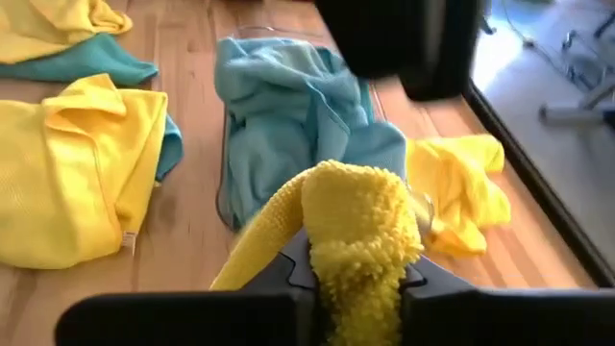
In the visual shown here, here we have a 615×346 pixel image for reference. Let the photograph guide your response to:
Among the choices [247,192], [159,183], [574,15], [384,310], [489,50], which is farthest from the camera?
[574,15]

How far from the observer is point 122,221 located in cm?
27.4

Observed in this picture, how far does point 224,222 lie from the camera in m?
0.318

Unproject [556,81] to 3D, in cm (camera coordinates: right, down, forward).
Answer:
(203.6, -77.1, 256.7)

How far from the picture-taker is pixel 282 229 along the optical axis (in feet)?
0.355

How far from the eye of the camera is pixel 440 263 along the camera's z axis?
0.345 metres

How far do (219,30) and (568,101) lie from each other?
2.895 meters

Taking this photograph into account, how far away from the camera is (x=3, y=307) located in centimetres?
23.8

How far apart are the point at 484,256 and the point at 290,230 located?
1.116 ft

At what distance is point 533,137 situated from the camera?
2045 mm

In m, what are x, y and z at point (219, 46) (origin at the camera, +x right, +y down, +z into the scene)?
(-0.085, -0.118, 0.287)

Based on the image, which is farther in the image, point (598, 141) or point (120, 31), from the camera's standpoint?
point (598, 141)

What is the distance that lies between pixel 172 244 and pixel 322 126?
0.589 ft

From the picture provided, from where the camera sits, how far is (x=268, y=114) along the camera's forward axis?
0.923ft

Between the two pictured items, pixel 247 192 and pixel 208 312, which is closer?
pixel 208 312

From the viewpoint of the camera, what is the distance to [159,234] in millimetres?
295

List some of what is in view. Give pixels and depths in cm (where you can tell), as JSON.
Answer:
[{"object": "strip", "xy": [260, 241]}, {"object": "clear basket", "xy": [223, 183]}, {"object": "yellow towel", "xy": [360, 216], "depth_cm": 7.7}]
